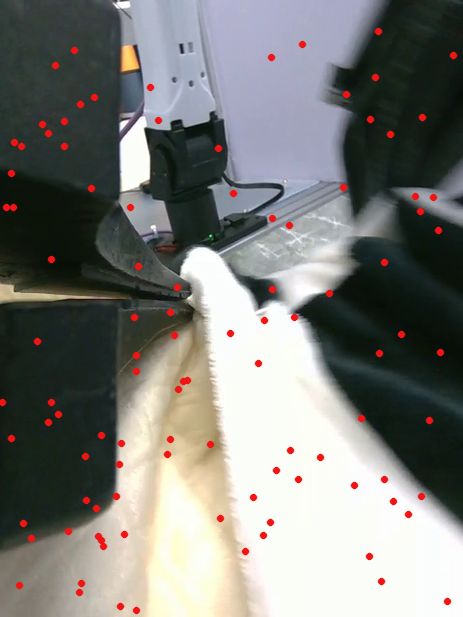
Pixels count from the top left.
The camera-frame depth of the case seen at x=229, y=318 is 122 mm.
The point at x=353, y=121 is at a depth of 193 mm.
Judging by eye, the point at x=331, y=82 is 196 mm from the camera.
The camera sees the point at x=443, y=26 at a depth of 132 mm.
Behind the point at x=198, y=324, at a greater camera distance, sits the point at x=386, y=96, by 30 mm.
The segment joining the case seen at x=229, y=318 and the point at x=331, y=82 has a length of 153 mm.
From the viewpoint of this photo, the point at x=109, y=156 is 33 mm away.
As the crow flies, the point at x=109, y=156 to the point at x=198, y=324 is 103 mm.
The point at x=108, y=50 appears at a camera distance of 33 mm.
